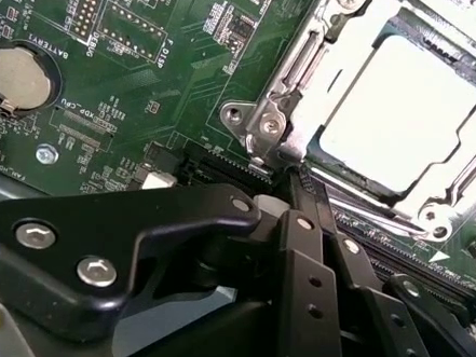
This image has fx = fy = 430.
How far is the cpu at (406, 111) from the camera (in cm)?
13.7
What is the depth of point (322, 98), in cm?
14.0
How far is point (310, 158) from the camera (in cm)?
15.5
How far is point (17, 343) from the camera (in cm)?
6.9
